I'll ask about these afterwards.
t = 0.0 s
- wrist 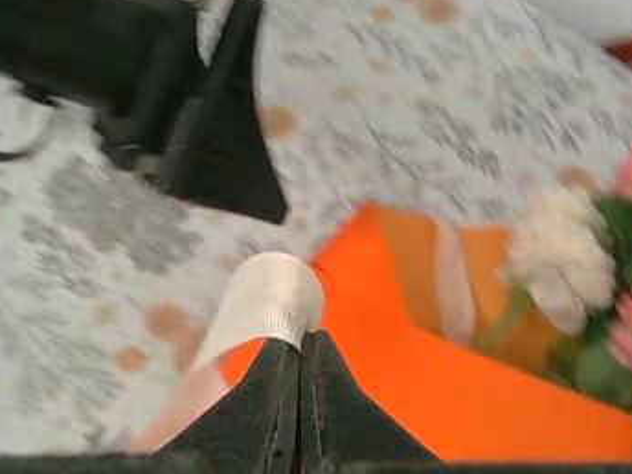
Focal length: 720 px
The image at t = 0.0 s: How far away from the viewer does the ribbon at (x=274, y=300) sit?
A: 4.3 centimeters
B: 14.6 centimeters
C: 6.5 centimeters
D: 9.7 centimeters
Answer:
B
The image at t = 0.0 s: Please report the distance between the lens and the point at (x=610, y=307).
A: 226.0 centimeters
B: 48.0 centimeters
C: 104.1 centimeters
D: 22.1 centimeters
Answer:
B
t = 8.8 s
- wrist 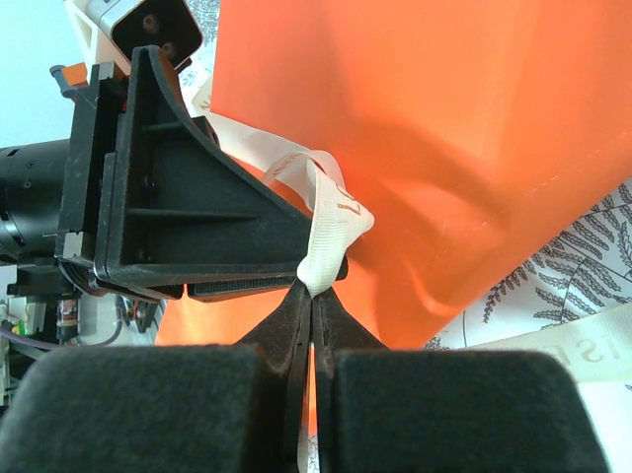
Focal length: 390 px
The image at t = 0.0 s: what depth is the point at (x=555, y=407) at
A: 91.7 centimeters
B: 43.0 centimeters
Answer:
B
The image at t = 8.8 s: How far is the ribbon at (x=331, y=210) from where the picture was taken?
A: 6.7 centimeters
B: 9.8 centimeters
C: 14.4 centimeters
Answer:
C
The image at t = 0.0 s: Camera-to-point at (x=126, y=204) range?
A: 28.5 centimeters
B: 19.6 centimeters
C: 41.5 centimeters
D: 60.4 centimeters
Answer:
D
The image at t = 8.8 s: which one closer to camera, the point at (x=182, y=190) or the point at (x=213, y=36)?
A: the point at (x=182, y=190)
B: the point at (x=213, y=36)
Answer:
A
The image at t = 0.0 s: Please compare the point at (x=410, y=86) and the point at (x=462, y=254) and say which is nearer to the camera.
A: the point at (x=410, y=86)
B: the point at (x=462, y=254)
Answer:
B
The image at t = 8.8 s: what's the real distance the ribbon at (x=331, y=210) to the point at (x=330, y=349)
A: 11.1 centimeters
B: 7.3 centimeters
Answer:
B
